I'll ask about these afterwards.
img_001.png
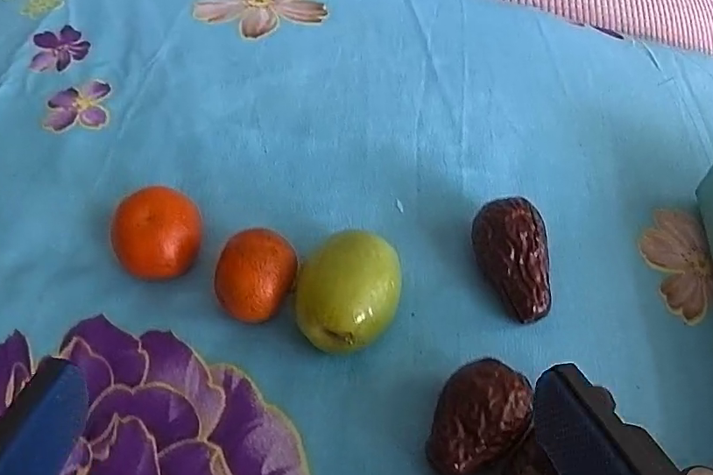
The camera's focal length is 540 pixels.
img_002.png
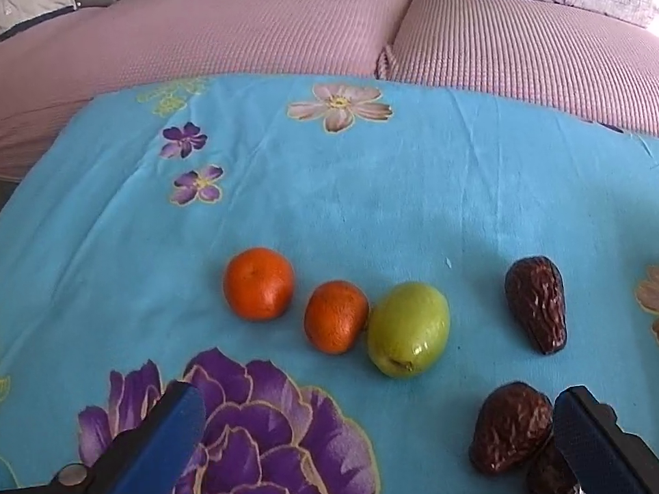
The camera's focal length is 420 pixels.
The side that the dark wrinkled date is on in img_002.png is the right.
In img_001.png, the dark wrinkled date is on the right.
